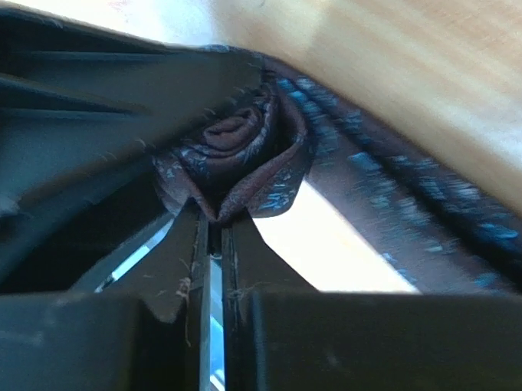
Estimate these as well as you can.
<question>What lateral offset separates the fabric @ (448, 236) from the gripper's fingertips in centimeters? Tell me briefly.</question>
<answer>Maybe 5.8 cm to the right.</answer>
